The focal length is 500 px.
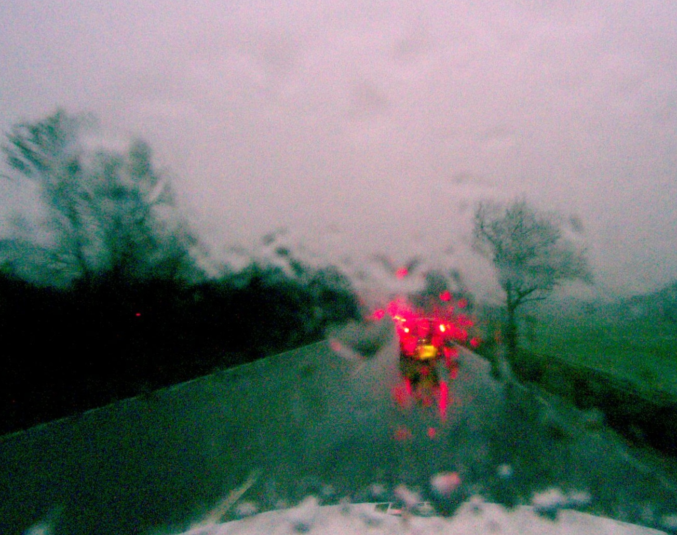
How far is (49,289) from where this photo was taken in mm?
16904

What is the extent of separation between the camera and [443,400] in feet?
49.1

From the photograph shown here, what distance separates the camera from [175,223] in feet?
85.8

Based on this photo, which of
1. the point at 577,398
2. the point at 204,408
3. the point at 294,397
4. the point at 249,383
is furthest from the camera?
the point at 249,383

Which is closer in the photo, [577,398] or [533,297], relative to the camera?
[577,398]

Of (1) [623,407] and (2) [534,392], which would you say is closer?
(1) [623,407]

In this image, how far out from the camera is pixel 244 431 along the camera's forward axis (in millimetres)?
6948

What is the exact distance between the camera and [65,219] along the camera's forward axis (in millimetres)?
25970

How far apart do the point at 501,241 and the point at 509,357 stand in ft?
51.5

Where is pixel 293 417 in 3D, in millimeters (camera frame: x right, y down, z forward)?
(-647, 2241, 7611)

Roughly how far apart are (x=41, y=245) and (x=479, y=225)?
2388 cm

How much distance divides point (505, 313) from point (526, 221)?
21.0ft

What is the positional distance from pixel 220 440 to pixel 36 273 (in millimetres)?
12502

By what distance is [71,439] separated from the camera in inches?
269

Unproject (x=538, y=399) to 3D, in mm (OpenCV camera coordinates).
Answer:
(3584, 2322, 8467)

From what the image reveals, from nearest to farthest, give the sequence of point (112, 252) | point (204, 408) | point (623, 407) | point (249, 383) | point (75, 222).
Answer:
point (623, 407), point (204, 408), point (249, 383), point (112, 252), point (75, 222)

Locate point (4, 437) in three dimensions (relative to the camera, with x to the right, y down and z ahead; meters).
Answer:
(-4.34, 2.24, 7.17)

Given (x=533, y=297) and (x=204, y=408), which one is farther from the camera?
(x=533, y=297)

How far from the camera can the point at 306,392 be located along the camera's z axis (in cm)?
1013

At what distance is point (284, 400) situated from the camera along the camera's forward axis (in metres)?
9.04

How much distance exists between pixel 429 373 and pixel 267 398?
6.92 m

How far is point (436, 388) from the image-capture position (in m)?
15.0

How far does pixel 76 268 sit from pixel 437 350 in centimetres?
1971
